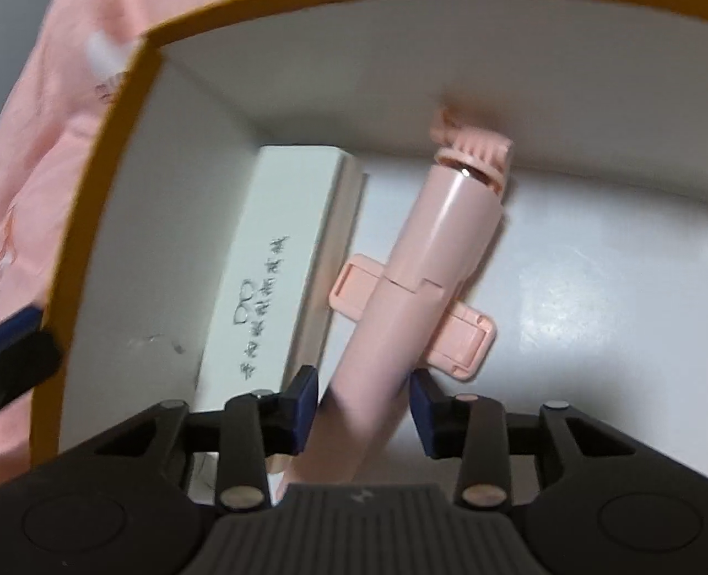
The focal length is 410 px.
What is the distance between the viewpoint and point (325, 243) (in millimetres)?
175

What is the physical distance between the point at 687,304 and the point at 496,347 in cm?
8.7

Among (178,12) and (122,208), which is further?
(178,12)

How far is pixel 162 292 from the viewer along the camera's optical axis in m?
0.168

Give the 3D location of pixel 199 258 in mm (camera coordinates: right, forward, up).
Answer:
(-72, 184, 14)

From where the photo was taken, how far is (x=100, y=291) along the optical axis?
0.464 feet

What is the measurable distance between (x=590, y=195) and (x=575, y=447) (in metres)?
0.124

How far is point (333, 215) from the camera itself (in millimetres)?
177

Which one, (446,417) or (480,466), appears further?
(446,417)

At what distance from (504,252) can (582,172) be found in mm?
50

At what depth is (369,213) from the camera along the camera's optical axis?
195 millimetres

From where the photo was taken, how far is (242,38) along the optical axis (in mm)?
127

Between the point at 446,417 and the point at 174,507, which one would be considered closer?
the point at 174,507

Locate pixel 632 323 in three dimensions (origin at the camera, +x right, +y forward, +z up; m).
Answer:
(0.113, 0.139, -0.015)

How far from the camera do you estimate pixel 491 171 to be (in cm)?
12.4

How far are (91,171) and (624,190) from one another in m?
0.215

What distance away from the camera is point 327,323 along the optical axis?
0.188 metres

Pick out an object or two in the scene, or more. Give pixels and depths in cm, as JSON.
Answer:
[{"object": "box", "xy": [95, 217], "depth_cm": 13.4}, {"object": "white case", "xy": [273, 267], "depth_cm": 17.9}, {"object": "pink selfie stick", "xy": [426, 261], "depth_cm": 12.8}]
